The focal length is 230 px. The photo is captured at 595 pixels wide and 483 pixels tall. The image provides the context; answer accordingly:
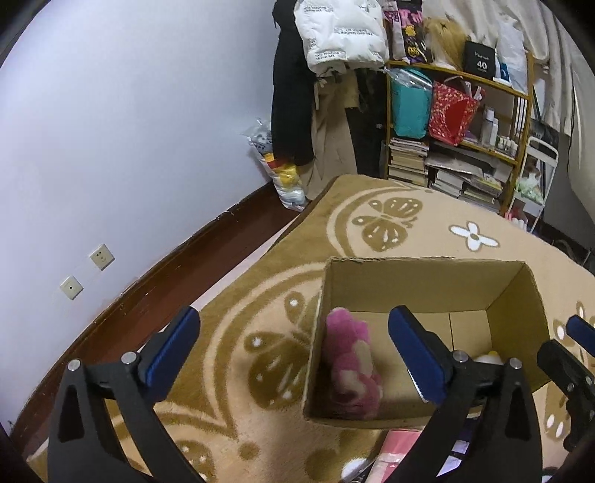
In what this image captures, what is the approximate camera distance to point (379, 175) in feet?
3.72

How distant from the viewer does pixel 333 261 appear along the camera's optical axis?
209 mm

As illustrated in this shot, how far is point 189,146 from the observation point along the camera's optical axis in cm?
83.7

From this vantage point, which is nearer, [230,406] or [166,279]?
[230,406]

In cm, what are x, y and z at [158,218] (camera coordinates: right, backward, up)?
(-58.3, -86.2, 10.3)

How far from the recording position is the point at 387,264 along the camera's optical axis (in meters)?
0.20

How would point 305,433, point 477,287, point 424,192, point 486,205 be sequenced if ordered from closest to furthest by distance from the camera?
point 305,433, point 477,287, point 424,192, point 486,205

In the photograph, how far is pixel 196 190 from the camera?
0.96 m

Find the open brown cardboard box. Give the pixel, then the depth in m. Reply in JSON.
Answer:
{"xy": [423, 282], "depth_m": 0.212}

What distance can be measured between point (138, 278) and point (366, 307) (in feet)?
3.29

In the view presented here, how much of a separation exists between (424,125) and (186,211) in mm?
1134

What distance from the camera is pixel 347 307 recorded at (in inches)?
10.61

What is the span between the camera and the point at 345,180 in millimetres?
646

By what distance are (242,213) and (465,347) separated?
1.16m

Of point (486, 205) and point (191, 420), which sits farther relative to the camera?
point (486, 205)

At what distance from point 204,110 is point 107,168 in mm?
470

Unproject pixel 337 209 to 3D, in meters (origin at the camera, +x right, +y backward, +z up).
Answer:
(0.092, -0.485, 0.071)

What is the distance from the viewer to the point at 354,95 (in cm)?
87.7
